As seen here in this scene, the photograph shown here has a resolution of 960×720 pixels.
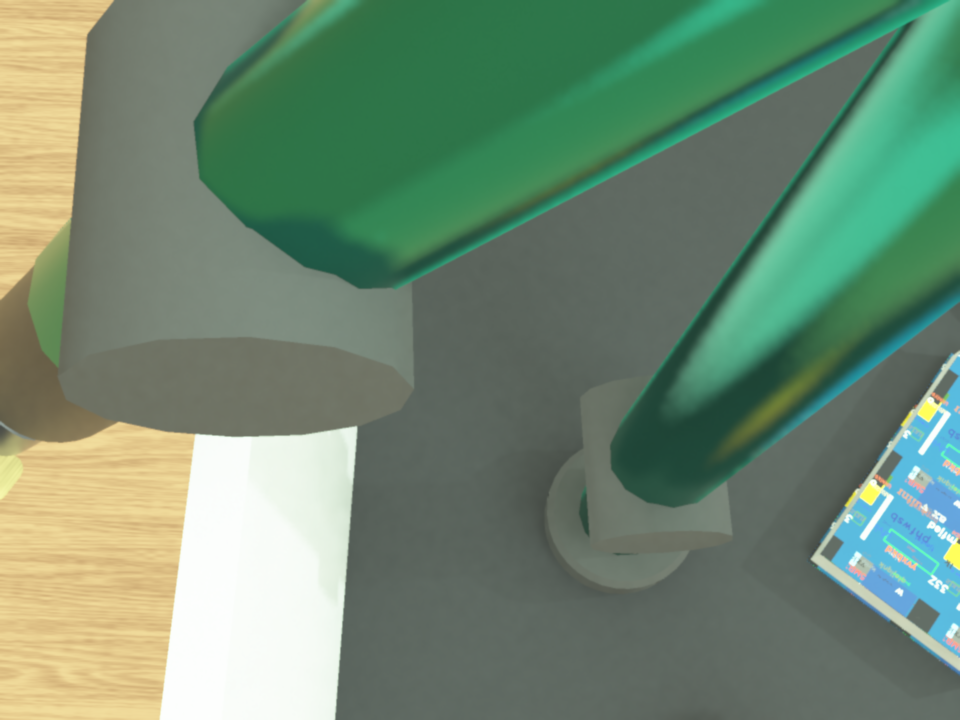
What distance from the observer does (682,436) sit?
1.397 ft

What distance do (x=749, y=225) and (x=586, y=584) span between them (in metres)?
0.279

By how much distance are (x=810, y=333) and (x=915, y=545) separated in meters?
0.428

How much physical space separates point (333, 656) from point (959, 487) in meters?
0.398

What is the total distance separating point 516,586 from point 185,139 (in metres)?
0.527

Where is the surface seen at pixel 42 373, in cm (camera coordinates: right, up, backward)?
(-11.5, -0.4, -29.0)

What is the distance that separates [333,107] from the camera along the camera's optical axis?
180 millimetres

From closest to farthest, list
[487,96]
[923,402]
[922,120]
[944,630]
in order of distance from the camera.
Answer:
[487,96]
[922,120]
[944,630]
[923,402]

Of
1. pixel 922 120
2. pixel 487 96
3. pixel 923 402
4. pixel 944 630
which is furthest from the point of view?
pixel 923 402

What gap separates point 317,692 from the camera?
0.588m

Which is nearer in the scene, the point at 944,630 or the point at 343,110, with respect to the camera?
the point at 343,110

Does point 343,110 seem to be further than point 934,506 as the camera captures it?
No

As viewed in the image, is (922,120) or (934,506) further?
(934,506)

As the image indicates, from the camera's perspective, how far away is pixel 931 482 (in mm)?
687

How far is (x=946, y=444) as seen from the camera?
69.5 centimetres

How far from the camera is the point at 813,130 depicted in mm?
798

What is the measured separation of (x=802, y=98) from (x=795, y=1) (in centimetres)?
70.7

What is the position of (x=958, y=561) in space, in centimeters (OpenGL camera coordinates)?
(29.2, -12.3, -67.2)

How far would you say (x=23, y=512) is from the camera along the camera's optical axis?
59.35 inches

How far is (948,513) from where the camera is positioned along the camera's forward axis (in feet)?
2.235

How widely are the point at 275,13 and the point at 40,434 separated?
0.570 feet

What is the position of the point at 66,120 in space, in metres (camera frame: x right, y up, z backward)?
(-0.637, 0.369, -1.699)

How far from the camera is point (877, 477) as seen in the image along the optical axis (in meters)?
0.688
